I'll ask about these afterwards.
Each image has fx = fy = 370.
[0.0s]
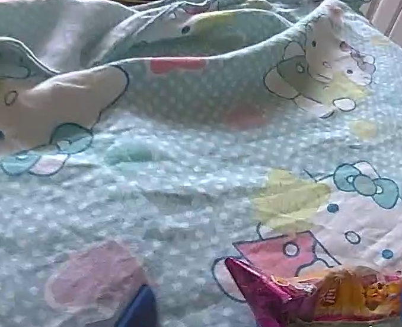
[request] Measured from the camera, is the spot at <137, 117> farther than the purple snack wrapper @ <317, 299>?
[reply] Yes
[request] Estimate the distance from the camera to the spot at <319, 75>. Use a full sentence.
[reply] From the viewpoint of this photo, the spot at <319, 75> is 10.4 in away.
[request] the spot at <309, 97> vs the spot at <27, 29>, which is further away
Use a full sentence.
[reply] In this photo, of the spot at <309, 97> and the spot at <27, 29>, the more distant one is the spot at <309, 97>.
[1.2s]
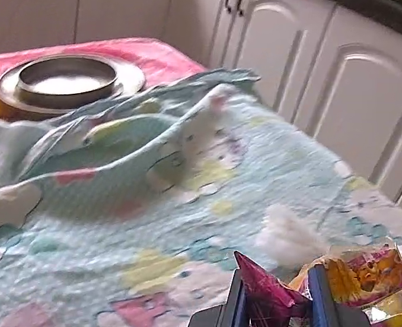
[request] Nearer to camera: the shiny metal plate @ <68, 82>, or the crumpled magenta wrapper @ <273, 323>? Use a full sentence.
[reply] Weighing the shiny metal plate @ <68, 82> against the crumpled magenta wrapper @ <273, 323> for camera distance, the nearer is the crumpled magenta wrapper.
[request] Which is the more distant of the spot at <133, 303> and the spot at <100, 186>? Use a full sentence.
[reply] From the camera's viewpoint, the farther of the spot at <133, 303> and the spot at <100, 186> is the spot at <100, 186>.
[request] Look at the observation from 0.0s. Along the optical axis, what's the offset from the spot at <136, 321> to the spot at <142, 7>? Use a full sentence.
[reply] Relative to the camera, the spot at <142, 7> is deeper than the spot at <136, 321> by 6.5 in.
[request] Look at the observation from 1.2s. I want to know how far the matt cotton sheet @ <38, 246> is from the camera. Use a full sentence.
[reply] The estimated depth of the matt cotton sheet @ <38, 246> from the camera is 9.2 in.
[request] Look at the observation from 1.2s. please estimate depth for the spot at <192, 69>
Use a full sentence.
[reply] The spot at <192, 69> has a depth from the camera of 22.8 in.
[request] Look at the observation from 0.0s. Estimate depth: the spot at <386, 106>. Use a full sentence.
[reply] The range from the camera to the spot at <386, 106> is 9.8 in.
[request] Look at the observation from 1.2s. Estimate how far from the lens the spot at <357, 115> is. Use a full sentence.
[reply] The camera is separated from the spot at <357, 115> by 34.4 in.
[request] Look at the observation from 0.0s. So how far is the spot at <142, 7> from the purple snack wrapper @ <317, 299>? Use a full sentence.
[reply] distance from the spot at <142, 7> to the purple snack wrapper @ <317, 299> is roughly 9.5 in
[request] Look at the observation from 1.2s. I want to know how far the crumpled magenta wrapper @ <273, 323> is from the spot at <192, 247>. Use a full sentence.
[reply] In the real scene, the crumpled magenta wrapper @ <273, 323> and the spot at <192, 247> are separated by 6.4 in, point to point.
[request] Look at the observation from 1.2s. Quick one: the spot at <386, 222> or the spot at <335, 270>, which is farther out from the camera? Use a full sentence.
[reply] Of the pair the spot at <335, 270> and the spot at <386, 222>, the one farther out is the spot at <386, 222>.
